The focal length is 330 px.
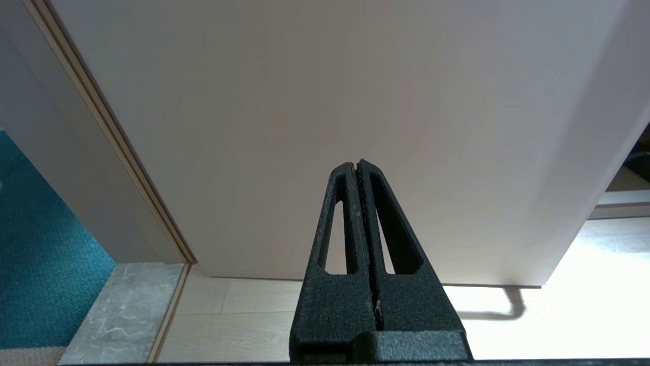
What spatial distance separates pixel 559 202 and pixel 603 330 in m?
0.38

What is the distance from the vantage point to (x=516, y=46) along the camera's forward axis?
472 mm

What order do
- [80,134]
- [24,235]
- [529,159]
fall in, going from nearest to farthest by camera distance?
1. [529,159]
2. [80,134]
3. [24,235]

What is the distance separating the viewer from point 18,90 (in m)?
0.64

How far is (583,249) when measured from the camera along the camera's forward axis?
93.5 centimetres

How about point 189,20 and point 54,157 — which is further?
point 54,157

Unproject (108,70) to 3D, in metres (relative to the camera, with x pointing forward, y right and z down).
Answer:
(0.567, -0.374, -0.207)

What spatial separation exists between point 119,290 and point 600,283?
1316mm

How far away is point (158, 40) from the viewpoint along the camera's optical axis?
0.52m

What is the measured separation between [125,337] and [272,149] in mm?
643

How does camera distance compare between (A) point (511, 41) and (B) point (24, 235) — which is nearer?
(A) point (511, 41)

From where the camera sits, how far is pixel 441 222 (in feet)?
2.38

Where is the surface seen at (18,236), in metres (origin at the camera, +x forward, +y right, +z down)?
(1.160, -1.081, 0.163)

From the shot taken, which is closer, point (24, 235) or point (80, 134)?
point (80, 134)

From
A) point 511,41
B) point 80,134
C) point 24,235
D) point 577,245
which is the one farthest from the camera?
point 24,235

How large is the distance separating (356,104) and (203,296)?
69.1 cm

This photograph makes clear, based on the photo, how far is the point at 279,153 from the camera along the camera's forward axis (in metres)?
0.64

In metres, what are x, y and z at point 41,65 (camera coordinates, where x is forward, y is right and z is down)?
(0.594, -0.512, -0.227)

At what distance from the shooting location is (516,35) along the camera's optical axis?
46.3cm

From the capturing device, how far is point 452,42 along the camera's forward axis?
0.48 meters

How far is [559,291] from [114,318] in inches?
46.34

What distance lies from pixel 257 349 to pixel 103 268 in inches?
23.21

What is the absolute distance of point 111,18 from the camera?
505 millimetres
